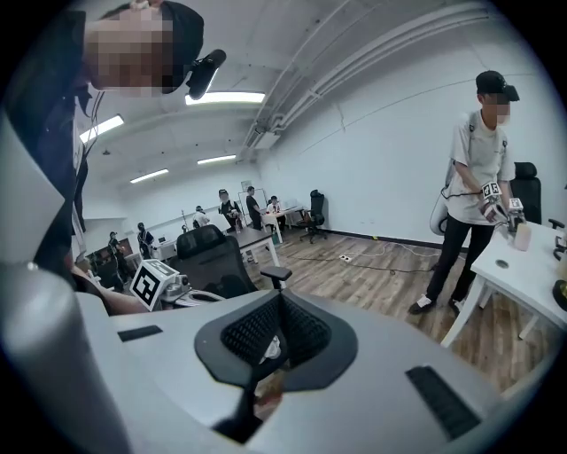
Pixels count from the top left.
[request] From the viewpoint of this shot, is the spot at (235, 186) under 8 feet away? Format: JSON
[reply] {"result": false}
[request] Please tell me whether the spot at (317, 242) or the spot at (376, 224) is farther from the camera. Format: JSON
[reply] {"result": "spot at (317, 242)"}
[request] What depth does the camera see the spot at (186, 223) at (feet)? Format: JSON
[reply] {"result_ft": 13.3}
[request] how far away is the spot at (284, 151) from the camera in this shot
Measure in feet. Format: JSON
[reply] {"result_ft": 11.5}
